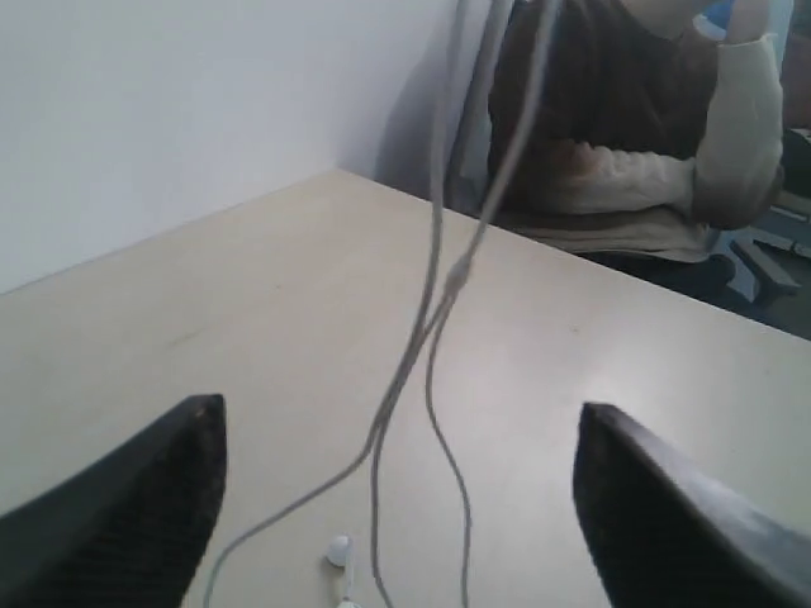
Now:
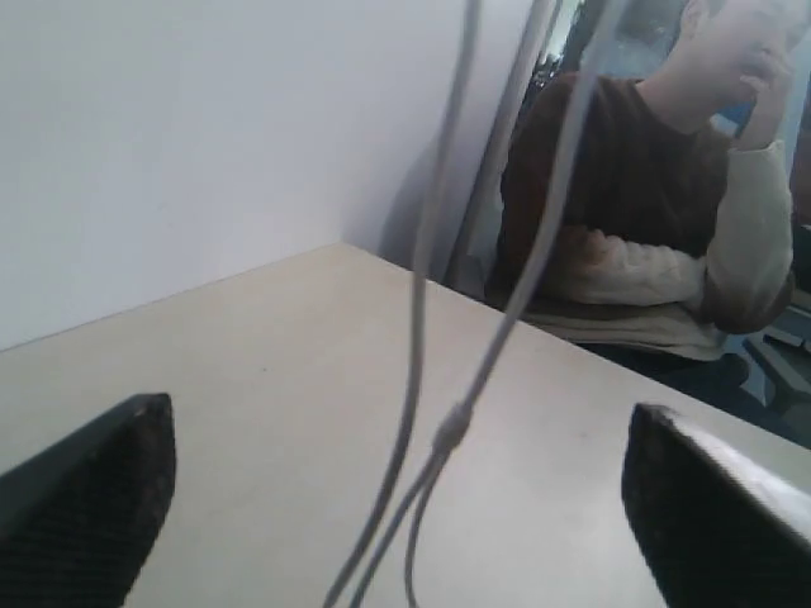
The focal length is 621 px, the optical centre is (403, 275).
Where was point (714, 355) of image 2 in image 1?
[701, 256]
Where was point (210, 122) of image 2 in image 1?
[202, 54]
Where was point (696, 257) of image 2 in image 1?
[683, 159]
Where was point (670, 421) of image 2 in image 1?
on the gripper
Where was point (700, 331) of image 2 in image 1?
[687, 234]
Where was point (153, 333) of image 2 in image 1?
[169, 262]
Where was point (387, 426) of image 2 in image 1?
[393, 331]
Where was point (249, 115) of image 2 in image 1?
[237, 46]
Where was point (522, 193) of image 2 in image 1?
[511, 110]
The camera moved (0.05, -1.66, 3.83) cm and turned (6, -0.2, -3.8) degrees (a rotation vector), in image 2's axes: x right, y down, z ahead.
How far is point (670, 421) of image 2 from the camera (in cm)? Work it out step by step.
Same point in image 1: it moves with the camera, so can't triangulate
Depth ≈ 10.8 cm
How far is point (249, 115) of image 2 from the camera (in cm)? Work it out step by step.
Same point in image 1: (237, 46)
Lens distortion: small
Corrected for the turn = (237, 46) rotated by (-6, 0.2, 3.8) degrees = (258, 108)
Disparity in x = 258 - 249 = 9 px, too small to triangulate
Depth ≈ 63.1 cm
